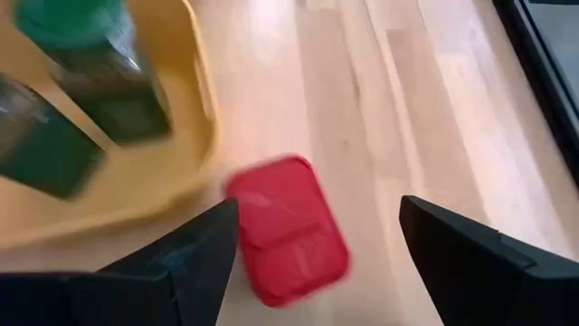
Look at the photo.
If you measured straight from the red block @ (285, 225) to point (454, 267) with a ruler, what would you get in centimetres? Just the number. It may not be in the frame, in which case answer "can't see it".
7.2
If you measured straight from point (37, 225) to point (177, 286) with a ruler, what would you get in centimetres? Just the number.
19.2
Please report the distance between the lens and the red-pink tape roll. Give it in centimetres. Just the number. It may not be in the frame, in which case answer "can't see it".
can't see it
